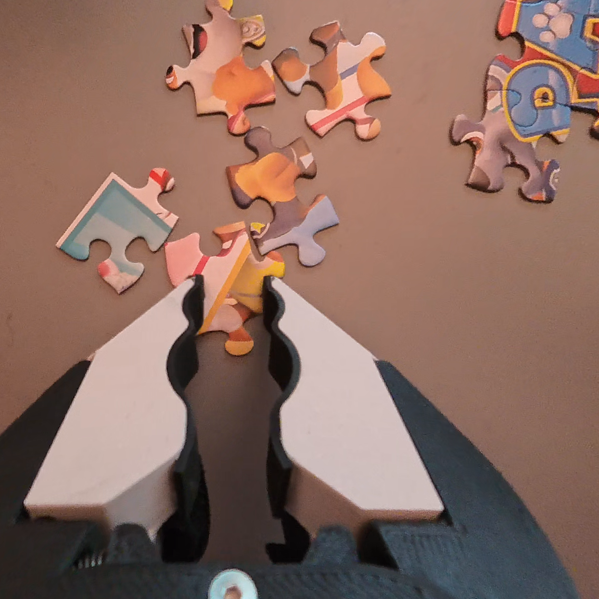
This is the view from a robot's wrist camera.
What distance separates the spot at (315, 122) from the camera? A rough figure will do.
Estimated at 16 centimeters.

What's the length of the vector from the spot at (340, 543) to the spot at (315, 197)? A rough figure will do.
Close to 13 centimeters.

Say whether the spot at (94, 203) sits closer to the lens than the spot at (473, 106) does.
yep

which one closer to camera, the spot at (340, 543) or the spot at (427, 22)?
Pretty sure it's the spot at (340, 543).

